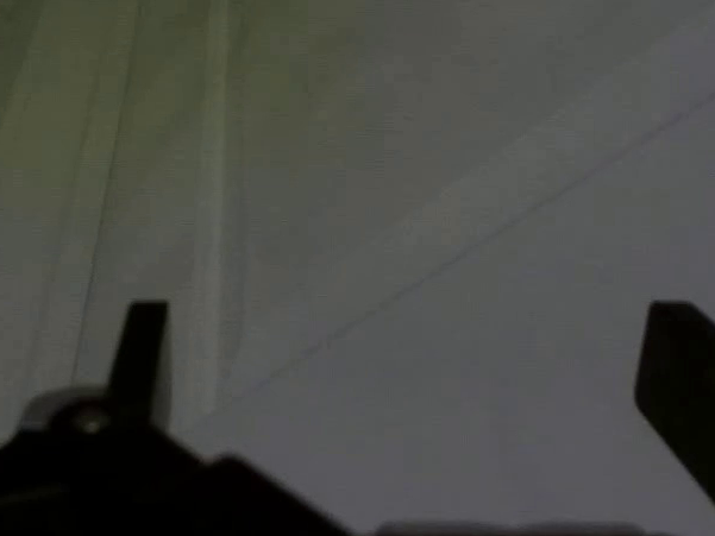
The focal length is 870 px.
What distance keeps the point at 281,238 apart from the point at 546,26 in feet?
0.69

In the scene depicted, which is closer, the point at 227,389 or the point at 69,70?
the point at 227,389

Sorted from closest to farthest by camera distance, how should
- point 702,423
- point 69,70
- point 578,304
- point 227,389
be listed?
point 702,423 < point 578,304 < point 227,389 < point 69,70

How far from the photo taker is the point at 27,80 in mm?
775

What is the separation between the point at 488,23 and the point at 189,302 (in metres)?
0.27

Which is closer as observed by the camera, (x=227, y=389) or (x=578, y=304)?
(x=578, y=304)

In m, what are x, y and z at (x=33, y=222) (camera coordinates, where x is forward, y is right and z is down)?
(0.667, -0.257, -0.036)

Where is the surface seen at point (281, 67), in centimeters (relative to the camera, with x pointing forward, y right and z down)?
(70.2, -6.3, -16.4)

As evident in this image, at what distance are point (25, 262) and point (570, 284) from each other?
0.41 metres

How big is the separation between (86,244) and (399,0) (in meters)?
0.31

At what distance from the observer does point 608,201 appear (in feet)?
1.41

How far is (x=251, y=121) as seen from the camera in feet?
2.26

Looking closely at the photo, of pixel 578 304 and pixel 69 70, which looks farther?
pixel 69 70

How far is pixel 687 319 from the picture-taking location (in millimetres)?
156

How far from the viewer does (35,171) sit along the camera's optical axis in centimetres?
70.5

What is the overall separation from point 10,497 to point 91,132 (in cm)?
74.0

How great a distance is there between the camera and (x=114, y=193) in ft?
2.50

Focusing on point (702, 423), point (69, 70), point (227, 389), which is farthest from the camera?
point (69, 70)

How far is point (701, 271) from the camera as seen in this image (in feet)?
1.25

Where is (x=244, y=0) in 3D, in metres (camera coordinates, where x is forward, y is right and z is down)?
(0.821, -0.109, -0.256)

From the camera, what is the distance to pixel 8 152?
695 millimetres

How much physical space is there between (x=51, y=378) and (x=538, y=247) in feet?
1.11

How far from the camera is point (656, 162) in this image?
1.393ft
